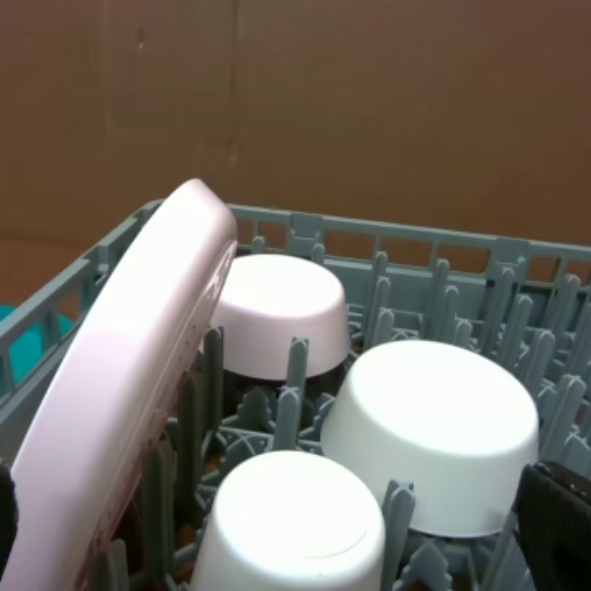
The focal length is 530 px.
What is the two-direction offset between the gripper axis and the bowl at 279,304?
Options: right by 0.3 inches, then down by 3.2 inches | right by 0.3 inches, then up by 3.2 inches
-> right by 0.3 inches, then down by 3.2 inches
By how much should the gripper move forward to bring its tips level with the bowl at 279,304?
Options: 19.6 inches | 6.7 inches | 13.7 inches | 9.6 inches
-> 9.6 inches
